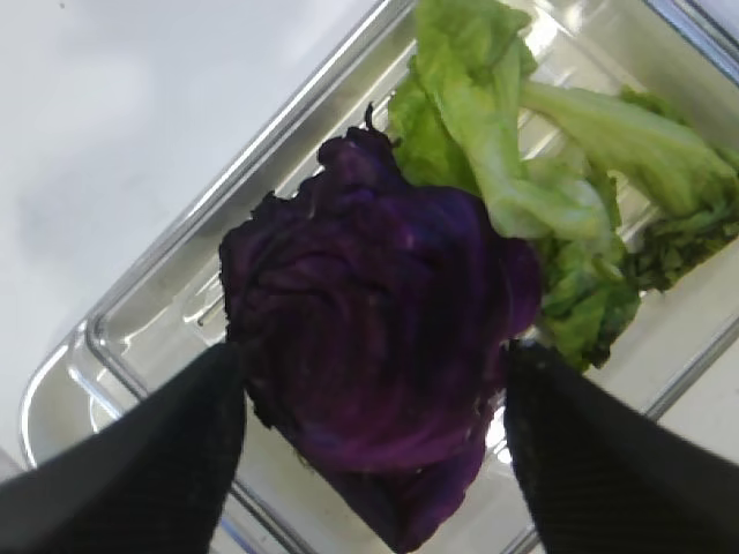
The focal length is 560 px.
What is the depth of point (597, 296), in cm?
18.2
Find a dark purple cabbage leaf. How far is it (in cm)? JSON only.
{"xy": [375, 289], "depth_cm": 16.4}
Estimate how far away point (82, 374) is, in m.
0.20
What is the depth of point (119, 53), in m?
0.21
